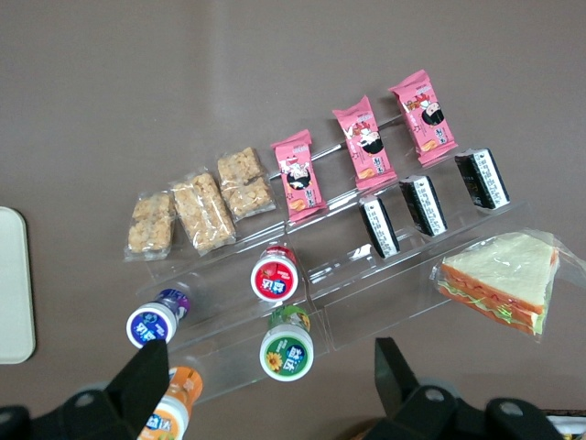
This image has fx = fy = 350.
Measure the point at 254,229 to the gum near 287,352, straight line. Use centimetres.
25.6 cm

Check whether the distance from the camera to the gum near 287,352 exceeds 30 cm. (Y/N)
Y

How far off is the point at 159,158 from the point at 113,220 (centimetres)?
13.0 cm

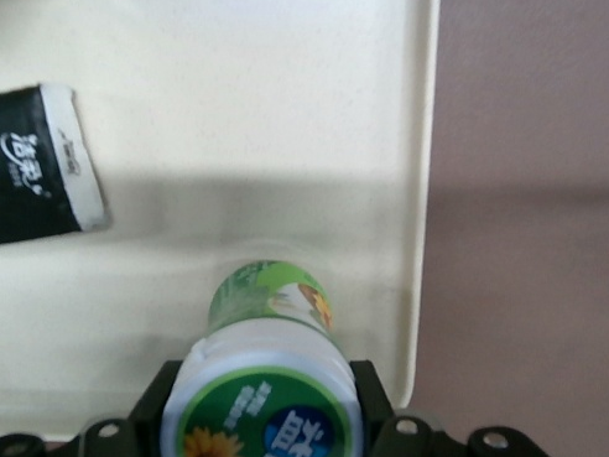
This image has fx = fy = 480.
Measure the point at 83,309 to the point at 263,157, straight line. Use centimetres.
10.4 cm

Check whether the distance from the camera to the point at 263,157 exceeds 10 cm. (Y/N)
Y

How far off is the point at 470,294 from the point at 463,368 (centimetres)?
3.5 cm

